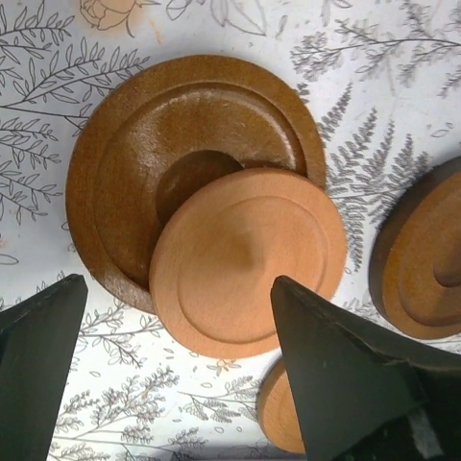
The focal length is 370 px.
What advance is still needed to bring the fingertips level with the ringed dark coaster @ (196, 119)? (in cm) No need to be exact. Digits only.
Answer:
4
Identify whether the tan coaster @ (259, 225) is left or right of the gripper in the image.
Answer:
right
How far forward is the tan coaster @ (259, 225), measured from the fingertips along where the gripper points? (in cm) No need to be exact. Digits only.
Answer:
2
